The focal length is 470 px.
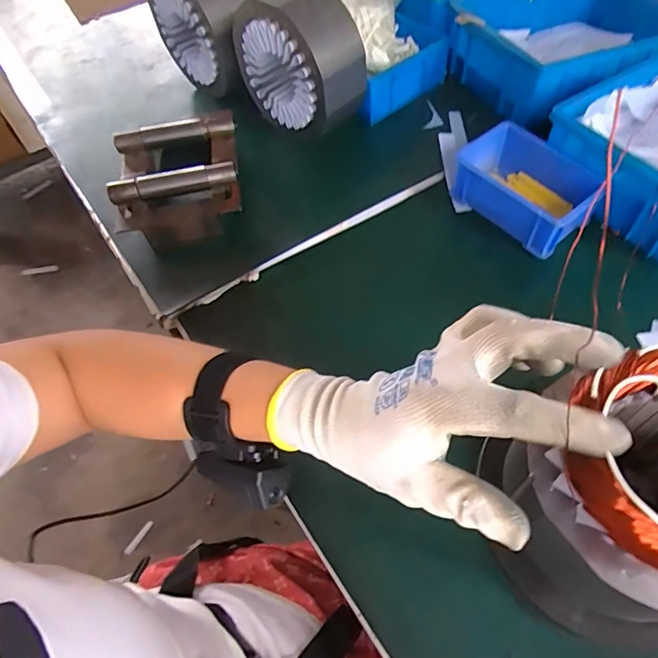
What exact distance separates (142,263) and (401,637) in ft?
1.43

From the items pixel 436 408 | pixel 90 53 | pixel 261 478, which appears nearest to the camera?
pixel 436 408

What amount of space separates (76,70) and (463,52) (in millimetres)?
602

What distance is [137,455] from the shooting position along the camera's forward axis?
127.4cm

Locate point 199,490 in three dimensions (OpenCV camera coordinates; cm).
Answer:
(-31.4, 39.8, 115.5)

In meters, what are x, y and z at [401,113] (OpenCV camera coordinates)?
(0.101, -0.292, 0.658)

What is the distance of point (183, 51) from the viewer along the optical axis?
27.24 inches

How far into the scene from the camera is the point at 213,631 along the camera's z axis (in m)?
0.33

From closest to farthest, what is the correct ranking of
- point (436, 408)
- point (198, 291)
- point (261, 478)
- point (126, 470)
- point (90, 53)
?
point (436, 408), point (261, 478), point (198, 291), point (90, 53), point (126, 470)

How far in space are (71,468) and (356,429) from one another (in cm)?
126.9

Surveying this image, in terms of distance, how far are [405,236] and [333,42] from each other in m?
0.23

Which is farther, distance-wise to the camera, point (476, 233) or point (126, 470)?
point (126, 470)

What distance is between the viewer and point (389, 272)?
0.53 m

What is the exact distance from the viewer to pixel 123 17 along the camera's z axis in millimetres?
858

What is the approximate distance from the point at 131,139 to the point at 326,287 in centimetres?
29.2

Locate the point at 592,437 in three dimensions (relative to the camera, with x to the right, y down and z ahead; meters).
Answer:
(0.112, 0.047, 0.188)

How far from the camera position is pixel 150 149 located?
23.67 inches

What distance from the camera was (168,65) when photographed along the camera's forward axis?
0.81 metres

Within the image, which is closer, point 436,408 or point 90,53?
point 436,408

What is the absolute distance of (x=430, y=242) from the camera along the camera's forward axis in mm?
528

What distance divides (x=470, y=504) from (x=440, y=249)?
36.1cm

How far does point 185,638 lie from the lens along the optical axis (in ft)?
1.03

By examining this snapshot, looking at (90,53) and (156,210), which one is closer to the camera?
(156,210)
